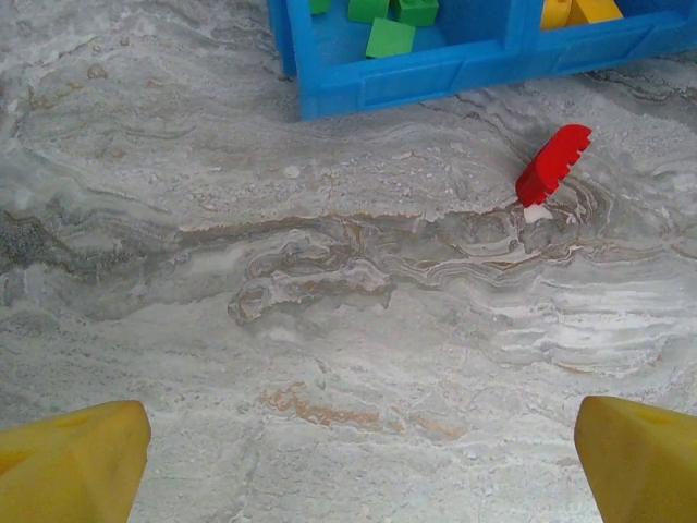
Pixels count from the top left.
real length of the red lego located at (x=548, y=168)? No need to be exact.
Approximately 3 inches.

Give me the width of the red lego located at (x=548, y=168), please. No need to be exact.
Approximately 1 inch.

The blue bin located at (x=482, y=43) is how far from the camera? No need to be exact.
Approximately 11 inches.

